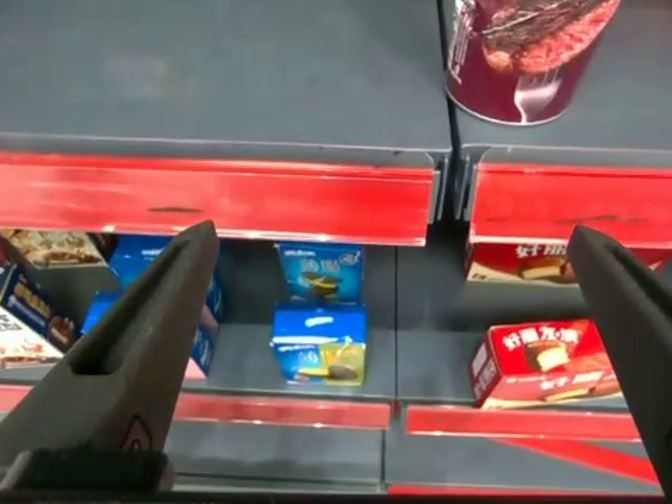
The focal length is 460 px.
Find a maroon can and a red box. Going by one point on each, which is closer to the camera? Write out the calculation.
Maroon can: at (522, 44), depth ≈ 19.5 cm
Red box: at (541, 364), depth ≈ 47.8 cm
Comparison: 19.5 < 47.8
Closer: maroon can
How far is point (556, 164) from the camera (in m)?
0.223
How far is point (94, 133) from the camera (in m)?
0.225
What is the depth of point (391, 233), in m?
0.238
